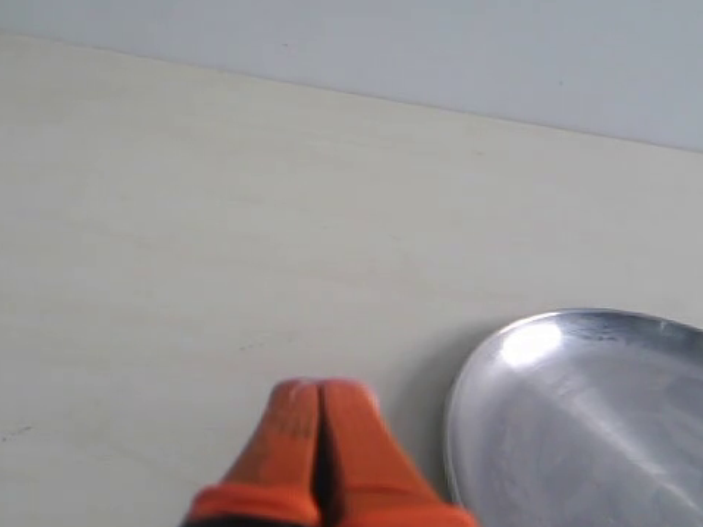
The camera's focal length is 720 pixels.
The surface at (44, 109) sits 540 mm from the camera.
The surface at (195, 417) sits 338 mm from the camera.
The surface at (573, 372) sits 412 mm from the camera.
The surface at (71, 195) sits 459 mm from the camera.
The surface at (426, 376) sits 390 mm from the camera.
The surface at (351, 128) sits 615 mm from the camera.
